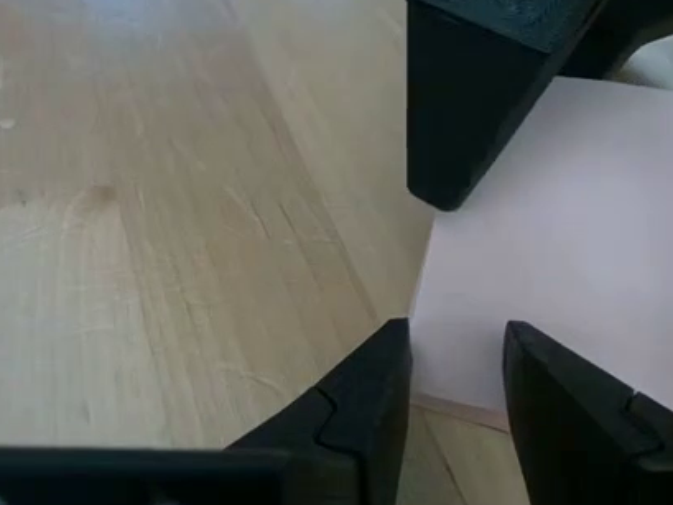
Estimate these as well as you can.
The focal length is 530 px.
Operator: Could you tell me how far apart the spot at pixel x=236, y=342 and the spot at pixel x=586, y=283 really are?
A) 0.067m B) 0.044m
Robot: A
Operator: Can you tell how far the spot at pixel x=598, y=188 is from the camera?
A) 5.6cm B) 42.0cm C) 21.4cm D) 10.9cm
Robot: D
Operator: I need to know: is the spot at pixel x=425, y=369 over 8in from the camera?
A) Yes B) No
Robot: B
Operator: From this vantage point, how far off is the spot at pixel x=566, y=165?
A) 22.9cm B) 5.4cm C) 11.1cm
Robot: C
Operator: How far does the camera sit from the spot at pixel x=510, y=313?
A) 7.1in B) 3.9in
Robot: B
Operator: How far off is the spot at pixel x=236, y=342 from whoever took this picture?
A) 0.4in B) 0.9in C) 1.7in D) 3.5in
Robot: D
